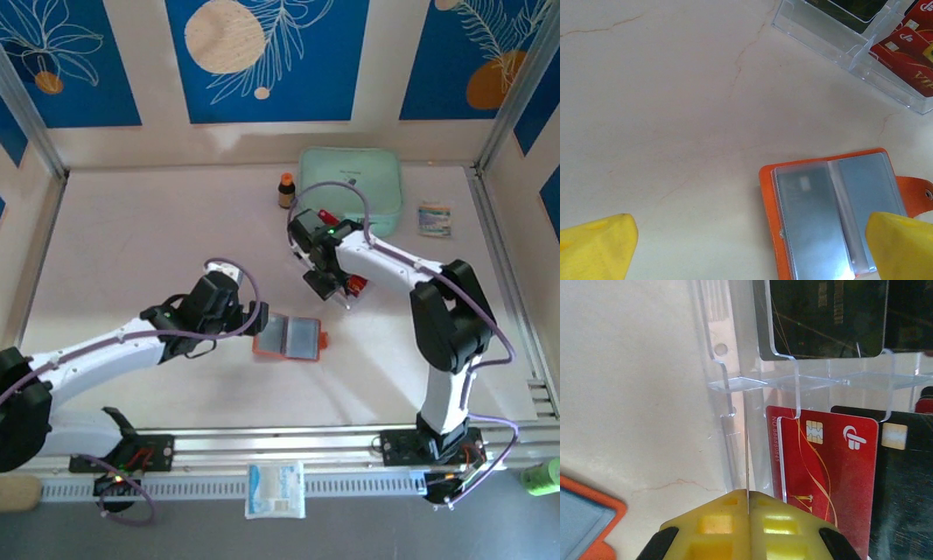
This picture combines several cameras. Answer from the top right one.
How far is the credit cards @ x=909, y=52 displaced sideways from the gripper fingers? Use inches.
right: 6.5
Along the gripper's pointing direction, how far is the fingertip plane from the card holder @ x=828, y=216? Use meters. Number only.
0.069
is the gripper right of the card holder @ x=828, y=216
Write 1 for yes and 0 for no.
0
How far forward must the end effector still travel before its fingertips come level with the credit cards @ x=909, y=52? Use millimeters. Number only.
182
